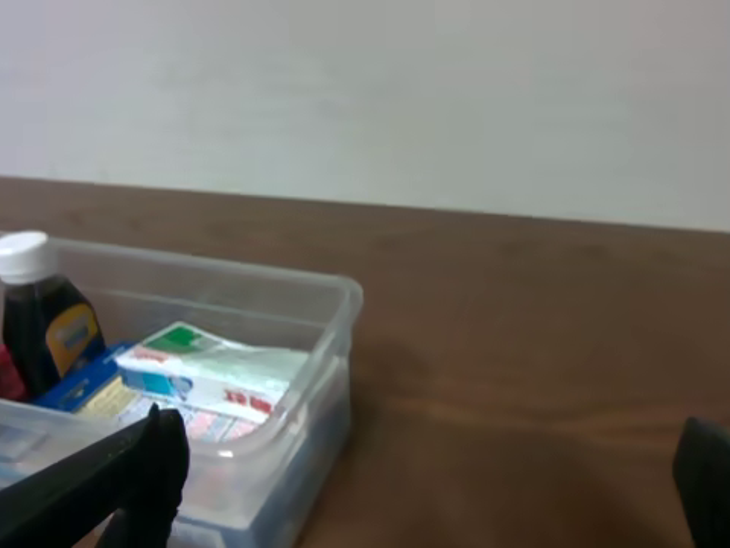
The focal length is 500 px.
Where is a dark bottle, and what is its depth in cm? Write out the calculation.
Pixel: (50, 328)
Edges: (6, 234), (69, 371)
Size in pixels = √((69 − 6)² + (371 − 234)²) = 151 px
Actual size ≈ 9.0 cm
Distance from the camera = focal length × actual size / size in pixels = 500 × 9.0 / 151 = 29.8 cm
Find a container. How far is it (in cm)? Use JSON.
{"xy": [260, 305], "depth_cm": 30.4}
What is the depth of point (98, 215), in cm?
59.6
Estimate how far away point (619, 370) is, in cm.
36.8
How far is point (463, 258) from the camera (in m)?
0.516
